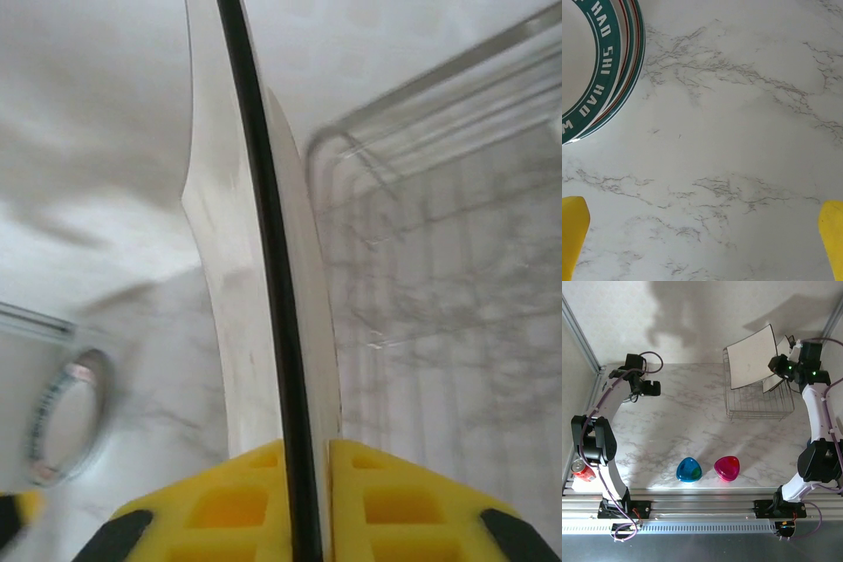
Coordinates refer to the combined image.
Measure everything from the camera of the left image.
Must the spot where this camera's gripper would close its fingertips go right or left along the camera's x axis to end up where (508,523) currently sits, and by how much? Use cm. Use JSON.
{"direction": "right", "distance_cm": 2.3}

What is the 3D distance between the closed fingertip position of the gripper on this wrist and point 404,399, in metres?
0.338

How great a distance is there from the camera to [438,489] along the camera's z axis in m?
0.068

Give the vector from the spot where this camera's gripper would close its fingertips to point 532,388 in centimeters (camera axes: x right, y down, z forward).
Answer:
(18.7, 4.6, 24.8)

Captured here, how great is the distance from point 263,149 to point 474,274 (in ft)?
1.245

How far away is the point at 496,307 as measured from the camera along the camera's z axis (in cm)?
38.0

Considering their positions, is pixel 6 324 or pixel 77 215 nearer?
pixel 77 215

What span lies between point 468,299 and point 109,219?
0.430 metres

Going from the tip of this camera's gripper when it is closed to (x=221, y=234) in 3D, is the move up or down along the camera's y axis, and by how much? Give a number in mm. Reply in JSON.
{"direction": "up", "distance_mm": 62}

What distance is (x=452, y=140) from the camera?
42.9cm

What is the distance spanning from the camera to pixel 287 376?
0.207 feet

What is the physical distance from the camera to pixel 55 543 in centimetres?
68.7

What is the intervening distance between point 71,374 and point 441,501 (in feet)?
2.579

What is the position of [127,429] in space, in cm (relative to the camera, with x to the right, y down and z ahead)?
(-21.8, 21.3, 66.8)

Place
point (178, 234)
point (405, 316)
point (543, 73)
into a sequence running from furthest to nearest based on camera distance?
1. point (178, 234)
2. point (405, 316)
3. point (543, 73)

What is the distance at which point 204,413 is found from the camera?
57.4 centimetres

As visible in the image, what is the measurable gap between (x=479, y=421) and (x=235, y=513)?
1.112ft

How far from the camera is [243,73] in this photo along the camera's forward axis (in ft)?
0.233

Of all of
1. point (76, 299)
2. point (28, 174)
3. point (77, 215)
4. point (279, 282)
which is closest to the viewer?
point (279, 282)

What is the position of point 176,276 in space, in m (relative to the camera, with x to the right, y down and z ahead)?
(-0.161, -0.008, 0.724)

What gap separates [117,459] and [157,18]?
564 mm

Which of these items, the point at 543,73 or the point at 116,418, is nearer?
the point at 543,73

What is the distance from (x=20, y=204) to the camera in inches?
21.85

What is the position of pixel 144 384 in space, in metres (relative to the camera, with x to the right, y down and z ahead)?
(-0.196, 0.150, 0.679)

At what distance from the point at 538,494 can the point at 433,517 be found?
12.67 inches

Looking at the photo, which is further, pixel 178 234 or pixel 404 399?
pixel 178 234

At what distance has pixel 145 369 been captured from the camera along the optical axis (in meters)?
0.691
